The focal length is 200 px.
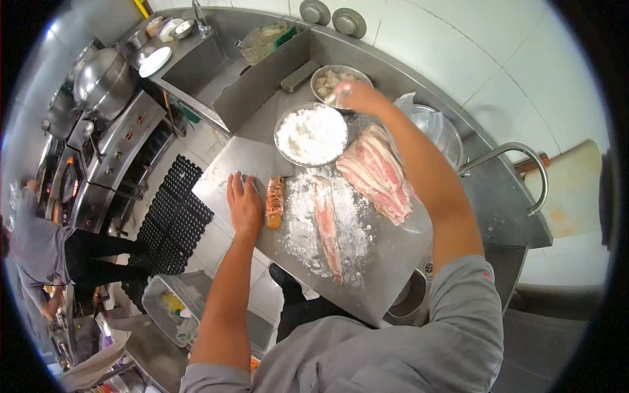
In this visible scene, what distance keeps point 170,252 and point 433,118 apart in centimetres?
175.0

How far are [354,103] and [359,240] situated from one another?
311mm

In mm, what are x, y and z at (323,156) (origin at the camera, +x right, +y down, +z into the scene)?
(35, -97, 444)

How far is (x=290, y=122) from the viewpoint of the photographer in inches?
17.76

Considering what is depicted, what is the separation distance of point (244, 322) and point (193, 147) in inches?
61.31

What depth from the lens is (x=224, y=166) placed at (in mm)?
505

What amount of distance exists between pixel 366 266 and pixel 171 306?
45.06 inches

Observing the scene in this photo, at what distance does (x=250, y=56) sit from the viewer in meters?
0.492

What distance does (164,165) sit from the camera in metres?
1.397

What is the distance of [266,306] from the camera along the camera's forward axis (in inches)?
46.46

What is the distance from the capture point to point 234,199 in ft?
1.476

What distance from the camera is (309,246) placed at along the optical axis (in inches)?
18.45

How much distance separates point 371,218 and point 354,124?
262 mm

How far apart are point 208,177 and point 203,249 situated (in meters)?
0.999

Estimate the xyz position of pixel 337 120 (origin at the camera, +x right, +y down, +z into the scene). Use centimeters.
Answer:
(7.1, -18.8, 45.4)

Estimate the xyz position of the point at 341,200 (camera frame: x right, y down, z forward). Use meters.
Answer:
(0.081, 0.004, 0.488)

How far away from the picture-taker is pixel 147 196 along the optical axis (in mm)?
1335

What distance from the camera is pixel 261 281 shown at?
1.245 metres
